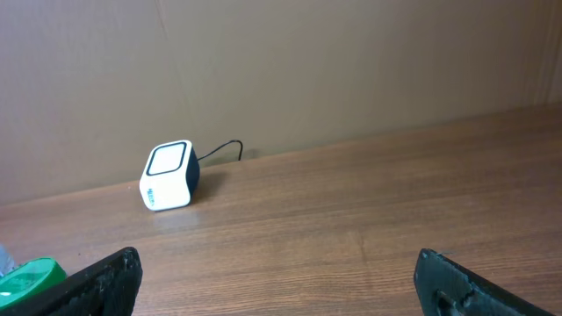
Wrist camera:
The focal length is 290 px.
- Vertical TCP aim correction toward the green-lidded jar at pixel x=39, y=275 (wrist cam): down
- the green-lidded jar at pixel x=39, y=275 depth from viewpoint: 291mm
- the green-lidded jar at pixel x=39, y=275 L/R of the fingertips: left
